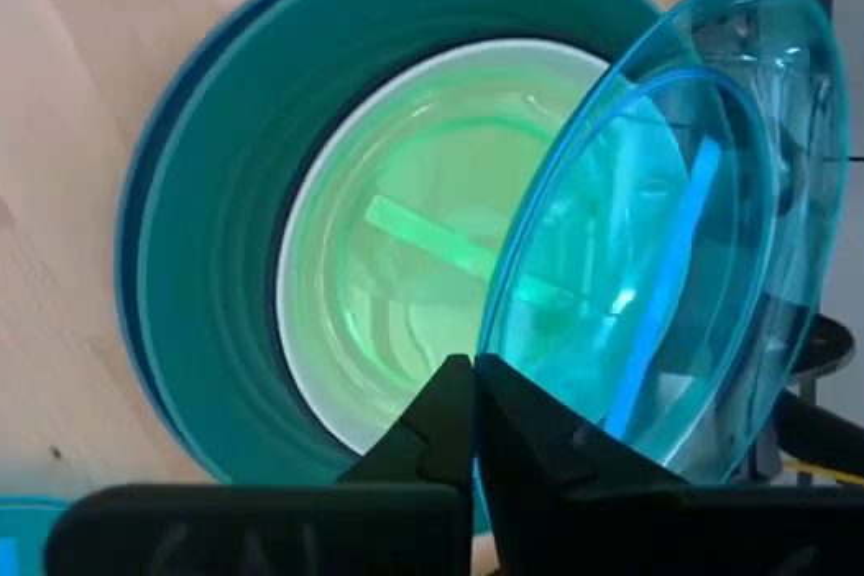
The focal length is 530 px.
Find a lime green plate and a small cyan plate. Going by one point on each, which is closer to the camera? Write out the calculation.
Lime green plate: pixel (416, 297), depth ~ 22.3 cm
Small cyan plate: pixel (662, 232), depth ~ 15.1 cm
Depths: 15.1 < 22.3
Closer to the camera: small cyan plate
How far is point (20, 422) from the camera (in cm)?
21.9
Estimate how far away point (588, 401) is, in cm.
15.4
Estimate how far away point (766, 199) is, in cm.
16.2
